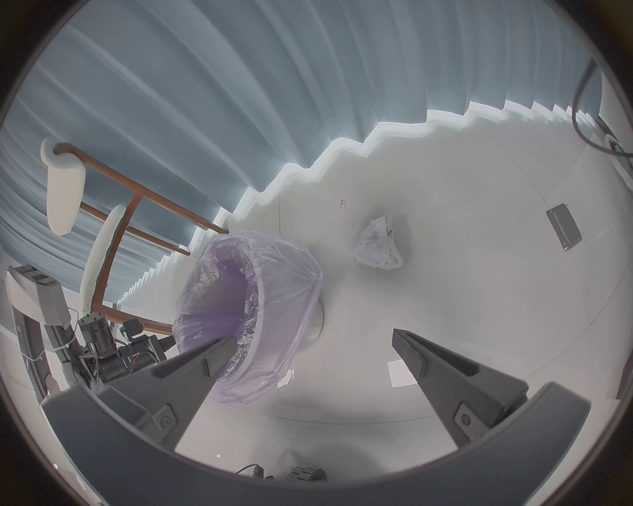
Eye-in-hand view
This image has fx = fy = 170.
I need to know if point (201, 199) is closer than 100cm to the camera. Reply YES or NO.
YES
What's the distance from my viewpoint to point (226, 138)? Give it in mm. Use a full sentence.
In this image, the depth of point (226, 138) is roughly 428mm.
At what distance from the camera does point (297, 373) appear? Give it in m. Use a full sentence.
Relative to the camera, point (297, 373) sits at a depth of 0.366m.
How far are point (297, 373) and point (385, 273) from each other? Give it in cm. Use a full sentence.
As the crow flies, point (297, 373) to point (385, 273) is 32.1cm.
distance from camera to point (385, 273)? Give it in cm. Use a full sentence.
The estimated depth of point (385, 273) from the camera is 36.8cm.
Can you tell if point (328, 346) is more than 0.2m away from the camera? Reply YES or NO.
YES
